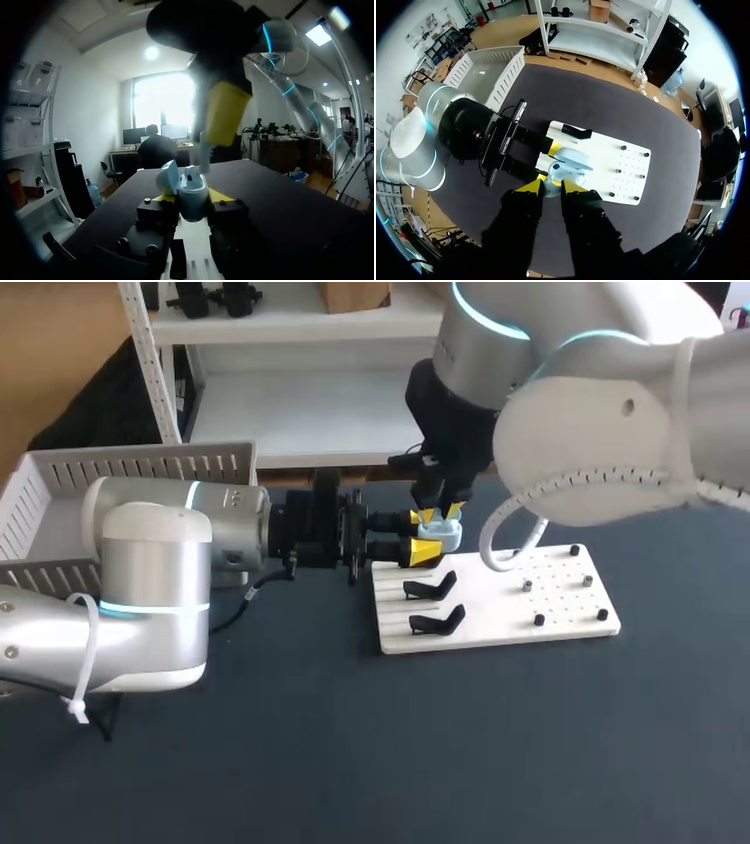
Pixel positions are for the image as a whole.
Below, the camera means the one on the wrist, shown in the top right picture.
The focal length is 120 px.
### Say the depth of the case seen at (x=568, y=160). Round it. Don't use digits.
five inches

### Now determine: pixel (x=614, y=46) or pixel (x=458, y=176), which is farther from the camera?
pixel (x=614, y=46)

### Which one is more in the foreground, pixel (x=543, y=95) or pixel (x=607, y=160)?
pixel (x=607, y=160)

### How far from the camera would you say pixel (x=573, y=111) is? Round it. Don't use digits.
thirteen inches

